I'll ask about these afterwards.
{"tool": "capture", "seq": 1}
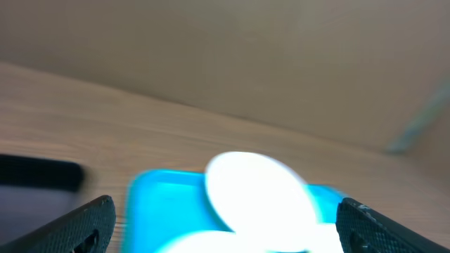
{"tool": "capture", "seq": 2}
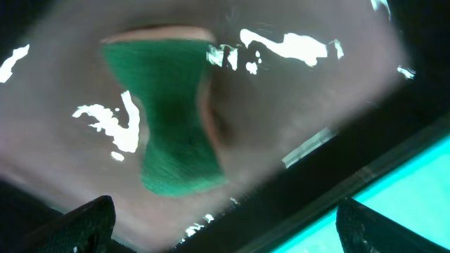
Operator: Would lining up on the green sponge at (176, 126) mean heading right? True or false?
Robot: False.
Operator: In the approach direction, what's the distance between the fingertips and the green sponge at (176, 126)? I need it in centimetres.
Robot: About 3.6 cm.
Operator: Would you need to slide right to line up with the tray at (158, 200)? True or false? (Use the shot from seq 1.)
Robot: False.
